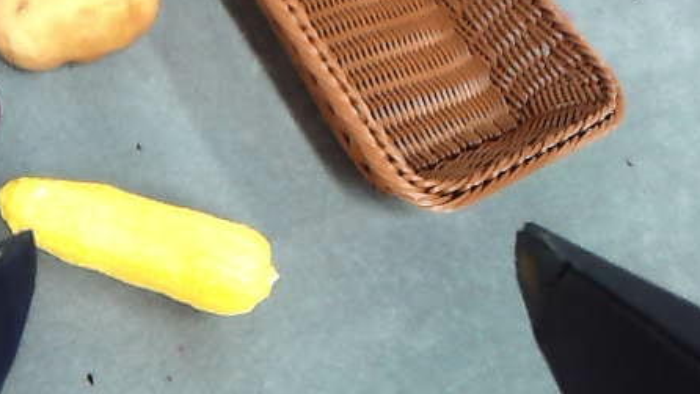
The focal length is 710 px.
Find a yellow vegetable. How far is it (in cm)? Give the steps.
Location: (143, 244)
Opposite edges: (123, 282), (148, 197)
Size in pixels = sqrt((148 - 123)^2 + (282 - 197)^2) = 89 px
Actual size ≈ 4.0 cm
Distance from the camera = focal length * actual size / size in pixels = 710 * 4.0 / 89 = 31.9 cm
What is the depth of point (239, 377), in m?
0.34
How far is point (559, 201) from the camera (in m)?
0.47
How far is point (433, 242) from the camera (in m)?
0.42
